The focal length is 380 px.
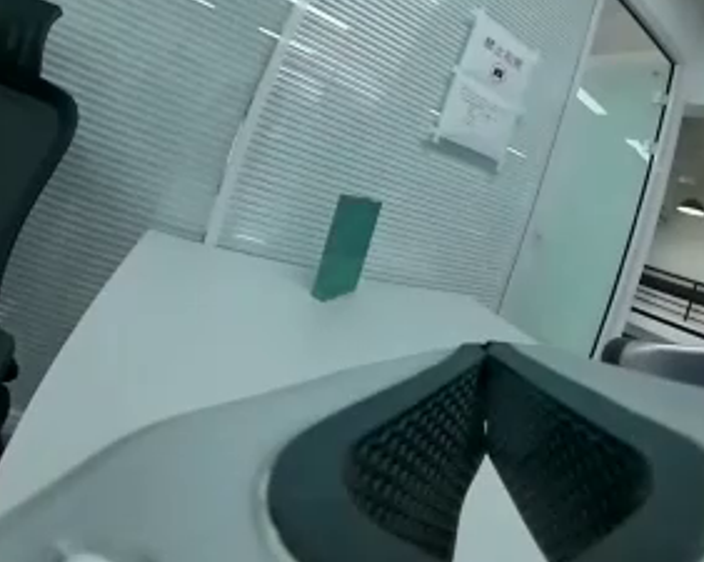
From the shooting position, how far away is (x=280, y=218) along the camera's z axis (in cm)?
109.3

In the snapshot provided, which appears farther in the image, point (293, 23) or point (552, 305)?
point (552, 305)

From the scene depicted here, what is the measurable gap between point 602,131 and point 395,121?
111.2 centimetres

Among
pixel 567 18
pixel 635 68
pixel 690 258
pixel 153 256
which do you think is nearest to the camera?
pixel 153 256

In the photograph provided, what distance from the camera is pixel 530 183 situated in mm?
1330

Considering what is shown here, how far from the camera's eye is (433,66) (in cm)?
104.7

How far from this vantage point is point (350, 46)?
3.164ft

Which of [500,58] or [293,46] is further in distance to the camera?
[500,58]

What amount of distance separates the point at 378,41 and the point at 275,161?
46.0 centimetres

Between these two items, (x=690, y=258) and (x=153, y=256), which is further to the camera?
(x=690, y=258)

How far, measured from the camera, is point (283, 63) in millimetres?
938

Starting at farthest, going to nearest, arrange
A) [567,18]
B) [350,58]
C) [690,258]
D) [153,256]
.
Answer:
[690,258] → [567,18] → [350,58] → [153,256]

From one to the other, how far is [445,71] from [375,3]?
0.314 m

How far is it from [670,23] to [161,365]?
2598mm

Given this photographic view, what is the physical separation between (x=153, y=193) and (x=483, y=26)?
113.7cm

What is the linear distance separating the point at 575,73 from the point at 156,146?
5.023ft

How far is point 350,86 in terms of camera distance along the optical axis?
101.0 centimetres

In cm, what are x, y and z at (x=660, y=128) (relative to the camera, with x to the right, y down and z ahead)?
(175.2, -80.3, 155.7)

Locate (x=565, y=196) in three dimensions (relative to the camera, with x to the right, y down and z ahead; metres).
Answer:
(0.918, -0.339, 1.443)

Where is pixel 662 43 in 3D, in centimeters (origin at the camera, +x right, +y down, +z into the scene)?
(169.7, -127.5, 132.8)

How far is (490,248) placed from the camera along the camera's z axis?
4.488 ft

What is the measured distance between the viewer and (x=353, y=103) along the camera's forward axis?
3.384 feet

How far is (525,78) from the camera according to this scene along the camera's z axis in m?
1.147
